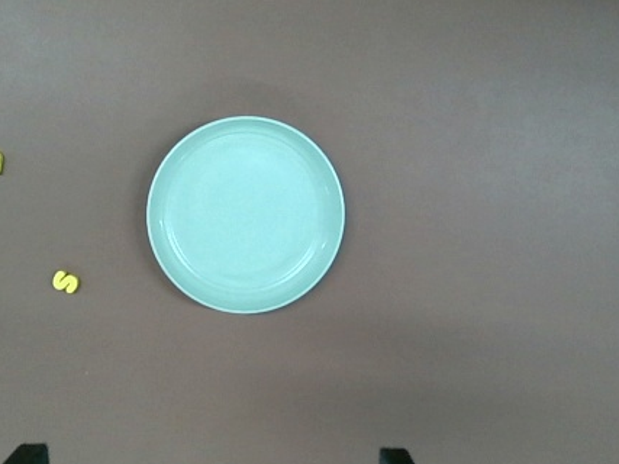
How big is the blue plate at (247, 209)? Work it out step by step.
Actual size ≈ 19.8 cm
Edges: (147, 214), (344, 214)
Size in pixels = 344 - 147 = 197 px
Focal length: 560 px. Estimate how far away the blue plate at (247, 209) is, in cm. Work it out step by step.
Depth = focal length * actual size / size in pixels = 560 * 19.8 / 197 = 56.3 cm
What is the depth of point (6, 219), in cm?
56.8
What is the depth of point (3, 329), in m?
0.587
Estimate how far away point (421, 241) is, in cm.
60.8
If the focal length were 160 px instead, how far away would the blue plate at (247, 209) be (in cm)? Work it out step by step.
Depth = focal length * actual size / size in pixels = 160 * 19.8 / 197 = 16.1 cm
